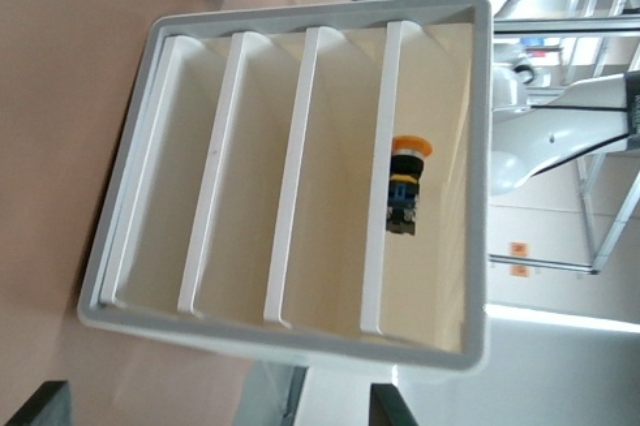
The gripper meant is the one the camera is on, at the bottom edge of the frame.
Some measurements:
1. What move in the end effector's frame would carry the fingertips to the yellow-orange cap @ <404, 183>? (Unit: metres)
0.133 m to the right, 0.071 m up, 0.248 m forward
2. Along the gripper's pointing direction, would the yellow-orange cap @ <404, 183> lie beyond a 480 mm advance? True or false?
false
